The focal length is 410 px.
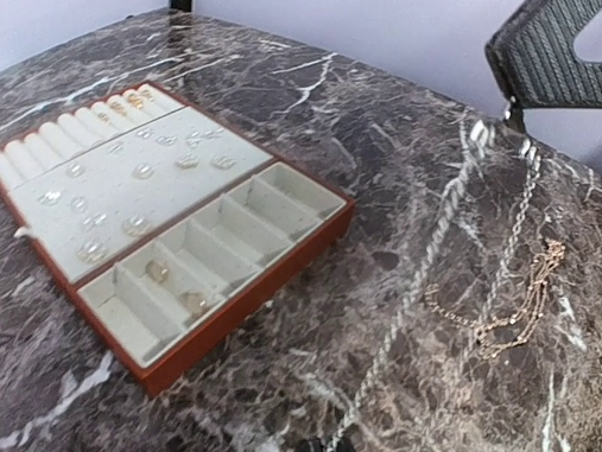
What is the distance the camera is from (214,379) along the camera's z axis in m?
0.174

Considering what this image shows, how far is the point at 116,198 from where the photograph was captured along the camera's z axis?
0.213 m

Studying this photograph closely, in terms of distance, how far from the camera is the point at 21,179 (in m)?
0.214

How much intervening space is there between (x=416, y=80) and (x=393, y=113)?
0.178 m

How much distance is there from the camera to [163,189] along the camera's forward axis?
0.736ft

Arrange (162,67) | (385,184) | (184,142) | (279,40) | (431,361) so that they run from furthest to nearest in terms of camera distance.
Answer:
(279,40) > (162,67) > (385,184) > (184,142) > (431,361)

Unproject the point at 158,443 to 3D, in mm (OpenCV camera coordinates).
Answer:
(-61, 91, 148)

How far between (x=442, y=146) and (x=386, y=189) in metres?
0.101

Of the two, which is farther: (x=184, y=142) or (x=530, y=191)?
(x=530, y=191)

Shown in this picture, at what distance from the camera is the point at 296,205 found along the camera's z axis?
232mm

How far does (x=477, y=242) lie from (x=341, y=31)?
399mm

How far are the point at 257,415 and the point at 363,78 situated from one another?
1.231 ft

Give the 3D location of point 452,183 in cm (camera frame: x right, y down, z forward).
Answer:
(12.2, -3.5, 31.3)

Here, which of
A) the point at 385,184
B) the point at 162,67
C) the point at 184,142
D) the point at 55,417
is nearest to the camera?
the point at 55,417

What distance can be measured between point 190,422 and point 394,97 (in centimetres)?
36.8

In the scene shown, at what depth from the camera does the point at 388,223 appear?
26.7cm

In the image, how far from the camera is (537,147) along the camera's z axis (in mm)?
396

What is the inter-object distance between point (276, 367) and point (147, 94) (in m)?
0.235

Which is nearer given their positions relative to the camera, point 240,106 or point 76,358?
point 76,358

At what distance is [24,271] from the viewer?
19.5 cm

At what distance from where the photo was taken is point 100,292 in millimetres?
178

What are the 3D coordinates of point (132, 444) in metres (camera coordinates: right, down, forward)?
(-0.072, 0.091, 0.145)

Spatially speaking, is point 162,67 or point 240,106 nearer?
point 240,106
